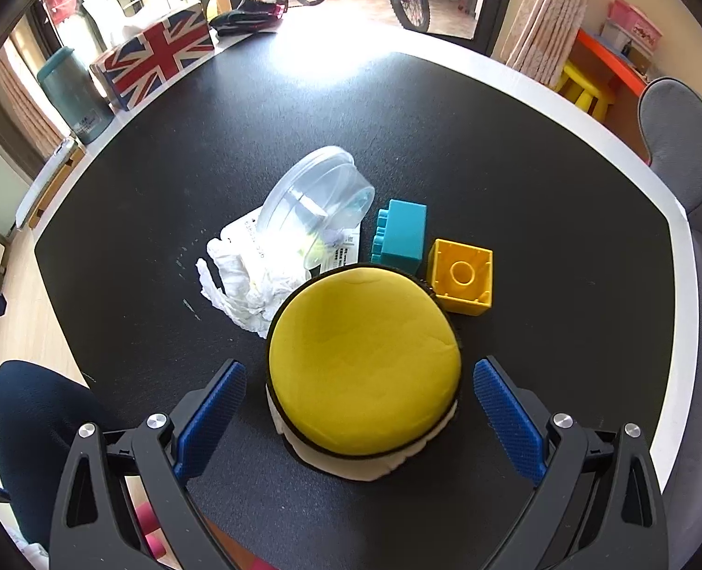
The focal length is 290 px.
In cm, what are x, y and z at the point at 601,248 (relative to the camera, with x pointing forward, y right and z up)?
(16.2, 20.0, 2.9)

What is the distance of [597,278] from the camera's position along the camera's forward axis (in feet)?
0.505

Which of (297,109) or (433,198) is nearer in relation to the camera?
(433,198)

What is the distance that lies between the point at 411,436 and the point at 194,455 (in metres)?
0.072

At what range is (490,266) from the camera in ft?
0.433

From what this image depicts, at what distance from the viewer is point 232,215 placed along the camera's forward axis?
0.175 meters

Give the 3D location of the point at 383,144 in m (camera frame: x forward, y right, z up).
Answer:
(0.193, 0.023, 0.104)

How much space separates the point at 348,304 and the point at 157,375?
131 millimetres

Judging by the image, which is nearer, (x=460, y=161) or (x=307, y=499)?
(x=307, y=499)

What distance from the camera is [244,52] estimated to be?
271mm

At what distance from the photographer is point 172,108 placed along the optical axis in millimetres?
232

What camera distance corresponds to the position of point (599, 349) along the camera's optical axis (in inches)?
5.38

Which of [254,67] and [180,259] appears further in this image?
[254,67]

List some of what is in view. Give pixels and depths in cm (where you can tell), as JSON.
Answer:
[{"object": "crumpled white tissue", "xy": [239, 282], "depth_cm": 11.8}, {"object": "teal brick", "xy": [399, 237], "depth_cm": 13.0}, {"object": "round yellow pouch", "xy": [365, 362], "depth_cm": 9.7}, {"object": "clear plastic cup", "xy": [316, 199]}, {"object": "teal bottle", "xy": [74, 97]}, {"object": "Union Jack tissue box", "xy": [158, 51]}]

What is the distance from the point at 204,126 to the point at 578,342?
347 mm

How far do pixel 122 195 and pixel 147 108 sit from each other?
0.160m

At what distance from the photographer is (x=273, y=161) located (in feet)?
0.621

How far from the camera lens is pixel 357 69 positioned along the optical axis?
236mm
